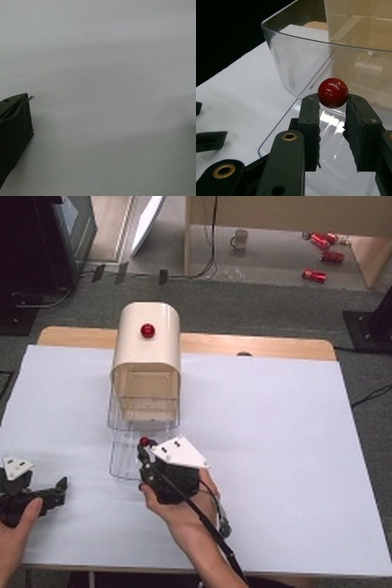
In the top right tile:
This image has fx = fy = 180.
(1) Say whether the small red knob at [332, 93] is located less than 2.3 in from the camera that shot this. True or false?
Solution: False.
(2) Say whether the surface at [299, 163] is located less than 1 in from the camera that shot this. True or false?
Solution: False.
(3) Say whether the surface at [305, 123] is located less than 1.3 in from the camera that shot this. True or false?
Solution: False.
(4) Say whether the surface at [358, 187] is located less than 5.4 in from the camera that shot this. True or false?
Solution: False.
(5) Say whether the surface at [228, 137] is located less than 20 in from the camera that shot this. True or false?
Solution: True.
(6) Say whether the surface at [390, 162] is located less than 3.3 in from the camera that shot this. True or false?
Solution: True.
